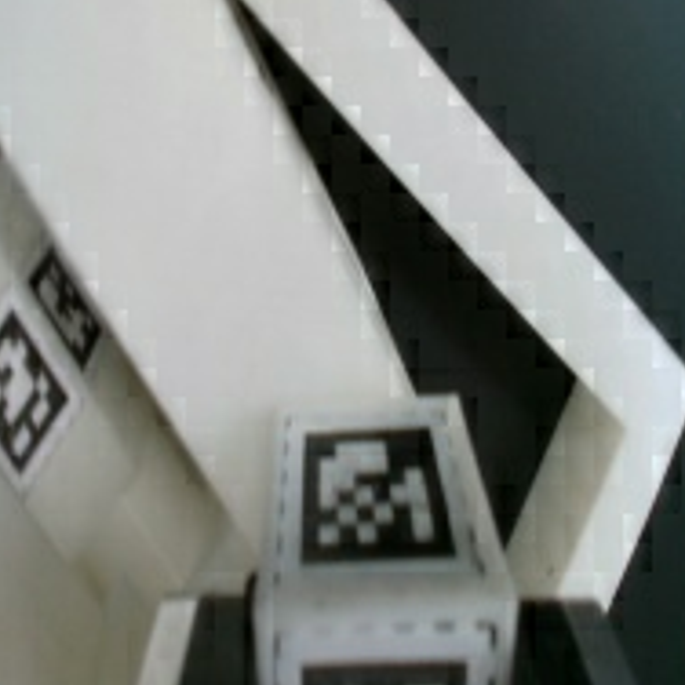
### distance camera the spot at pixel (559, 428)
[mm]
approx. 220 millimeters

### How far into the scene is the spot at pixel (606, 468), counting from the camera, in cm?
approx. 19.4 centimeters

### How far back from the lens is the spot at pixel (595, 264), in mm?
approx. 180 millimeters

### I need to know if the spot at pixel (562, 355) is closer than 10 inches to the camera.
yes

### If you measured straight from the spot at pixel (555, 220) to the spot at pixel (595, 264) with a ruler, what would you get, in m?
approx. 0.017 meters

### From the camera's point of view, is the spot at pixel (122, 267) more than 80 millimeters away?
yes

